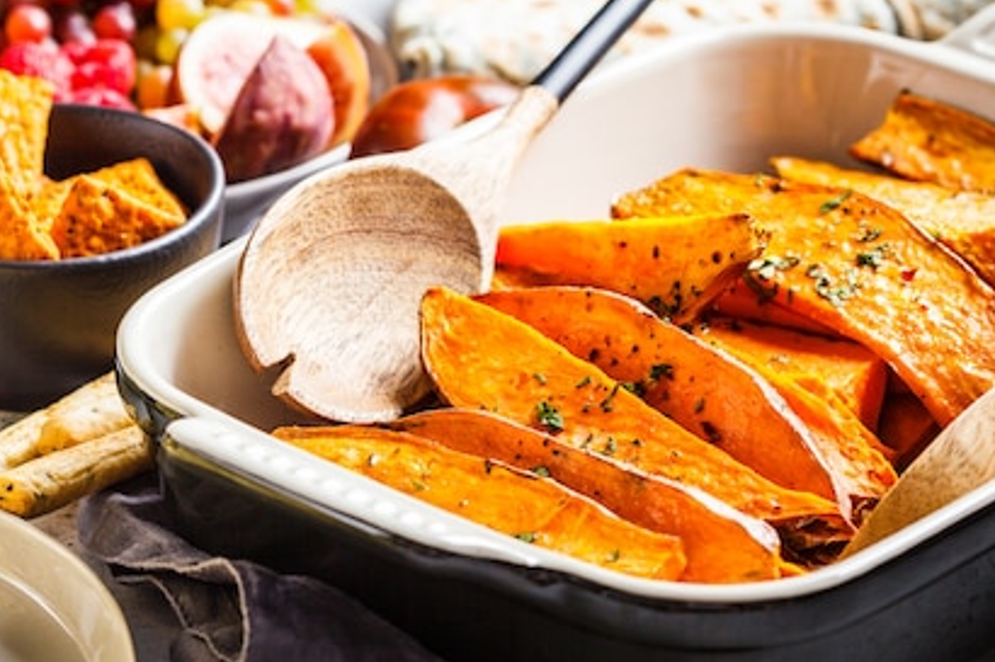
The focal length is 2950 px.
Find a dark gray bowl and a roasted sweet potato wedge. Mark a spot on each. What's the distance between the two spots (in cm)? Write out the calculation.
Dark gray bowl: at (27, 299), depth ≈ 98.8 cm
Roasted sweet potato wedge: at (600, 415), depth ≈ 89.8 cm
Offset in the image plane ≈ 18.5 cm
Depth offset = 98.8 - 89.8 = 9.0 cm
Straight-line distance = sqrt(offset in the image plane^2 + depth offset^2) = sqrt(18.5^2 + 9.0^2) = 20.6 cm
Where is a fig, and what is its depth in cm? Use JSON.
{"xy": [277, 115], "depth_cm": 112.1}
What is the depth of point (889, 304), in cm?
96.1
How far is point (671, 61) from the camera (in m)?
1.100
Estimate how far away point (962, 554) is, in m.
0.815
